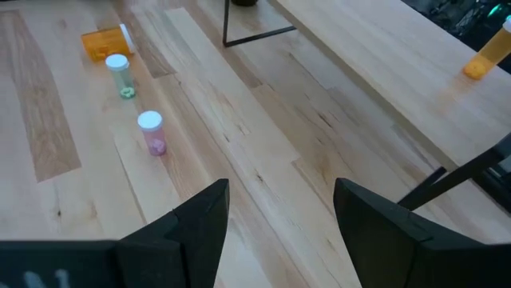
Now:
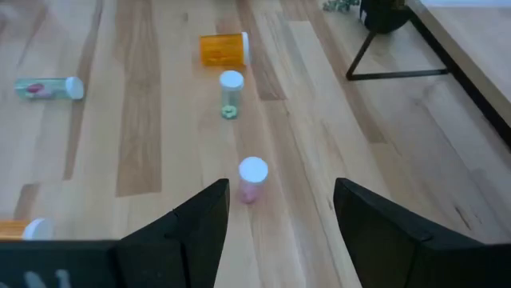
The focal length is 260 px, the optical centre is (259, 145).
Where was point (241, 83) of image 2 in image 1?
[126, 63]
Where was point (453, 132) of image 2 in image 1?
[312, 66]
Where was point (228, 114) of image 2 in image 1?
[127, 94]
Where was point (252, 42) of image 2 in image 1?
[134, 33]
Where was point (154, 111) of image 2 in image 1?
[56, 108]
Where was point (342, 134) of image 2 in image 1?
[228, 87]
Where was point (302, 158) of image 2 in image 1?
[198, 112]
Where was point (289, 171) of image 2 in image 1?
[189, 124]
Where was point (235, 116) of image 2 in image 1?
[133, 94]
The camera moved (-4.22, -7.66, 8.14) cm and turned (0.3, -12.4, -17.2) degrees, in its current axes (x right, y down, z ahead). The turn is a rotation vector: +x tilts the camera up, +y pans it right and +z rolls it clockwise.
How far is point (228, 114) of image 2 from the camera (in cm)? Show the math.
Match in image 1: (127, 94)
Lens distortion: small
Without the rotation = (127, 94) rotated by (-0.3, 12.4, 17.2) degrees = (210, 73)
Shift in y = 73 − 114 = -41 px
Pixels from centre = 73 − 145 = -72 px
Depth = (focal length × move down − pixels from centre × move ahead) / shift = (260 × (-7.66) − (-72) × 8.14) / (-41) = (-1991.6 − (-586.08)) / (-41) = -1405.52 / (-41) = 34.3 cm
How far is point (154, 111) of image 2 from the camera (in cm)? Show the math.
Match in image 1: (56, 108)
Lens distortion: small
Without the rotation = (56, 108) rotated by (-0.3, 12.4, 17.2) degrees = (150, 70)
Shift in y = 70 − 111 = -41 px
Pixels from centre = 70 − 145 = -75 px
Depth = (focal length × move down − pixels from centre × move ahead) / shift = (260 × (-7.66) − (-75) × 8.14) / (-41) = (-1991.6 − (-610.5)) / (-41) = -1381.1 / (-41) = 33.7 cm
